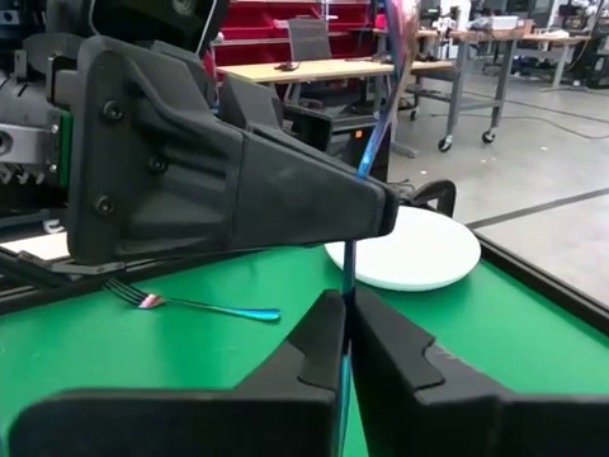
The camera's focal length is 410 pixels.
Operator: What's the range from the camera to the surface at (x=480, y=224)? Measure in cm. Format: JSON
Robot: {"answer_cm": 239.3}
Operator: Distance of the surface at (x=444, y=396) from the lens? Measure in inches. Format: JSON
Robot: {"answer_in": 2.1}
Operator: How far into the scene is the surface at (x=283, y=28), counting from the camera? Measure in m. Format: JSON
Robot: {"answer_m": 3.498}
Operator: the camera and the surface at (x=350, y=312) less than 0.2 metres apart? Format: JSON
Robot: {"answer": true}
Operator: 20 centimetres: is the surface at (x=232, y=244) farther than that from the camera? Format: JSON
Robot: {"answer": false}
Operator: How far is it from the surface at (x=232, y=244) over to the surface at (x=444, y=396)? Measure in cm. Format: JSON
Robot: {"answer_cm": 6.4}
